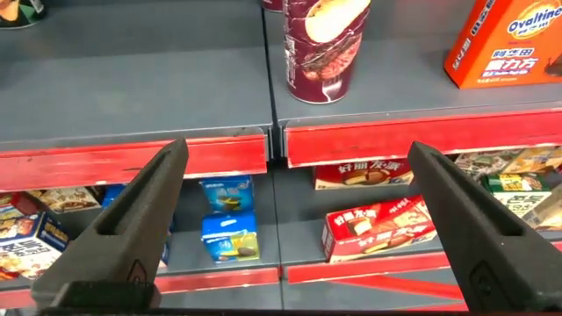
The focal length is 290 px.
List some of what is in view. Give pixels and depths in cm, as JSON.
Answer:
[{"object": "maroon can", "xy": [325, 44], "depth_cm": 24.7}, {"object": "orange box", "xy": [509, 39], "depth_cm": 24.3}]

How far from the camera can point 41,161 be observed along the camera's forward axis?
273 millimetres

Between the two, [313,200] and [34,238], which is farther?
[313,200]

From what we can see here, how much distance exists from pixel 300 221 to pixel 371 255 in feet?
0.476

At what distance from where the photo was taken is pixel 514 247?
0.073 m

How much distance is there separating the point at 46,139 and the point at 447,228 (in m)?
0.334

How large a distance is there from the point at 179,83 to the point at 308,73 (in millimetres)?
153

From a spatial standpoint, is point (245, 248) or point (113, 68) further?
point (245, 248)

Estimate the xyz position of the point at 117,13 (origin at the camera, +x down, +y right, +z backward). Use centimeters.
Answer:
(-21.6, -24.4, -42.5)

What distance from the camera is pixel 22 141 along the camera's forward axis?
0.886ft

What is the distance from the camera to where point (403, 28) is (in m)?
0.369

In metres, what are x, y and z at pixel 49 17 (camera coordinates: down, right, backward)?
(-0.206, -0.337, -0.416)

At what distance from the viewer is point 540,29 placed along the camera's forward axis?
23.8 cm

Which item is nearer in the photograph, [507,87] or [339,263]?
[507,87]

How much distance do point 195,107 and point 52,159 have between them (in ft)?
0.469

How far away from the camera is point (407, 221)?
0.484m

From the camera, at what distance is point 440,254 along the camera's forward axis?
0.546 m

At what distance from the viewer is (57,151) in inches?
10.62
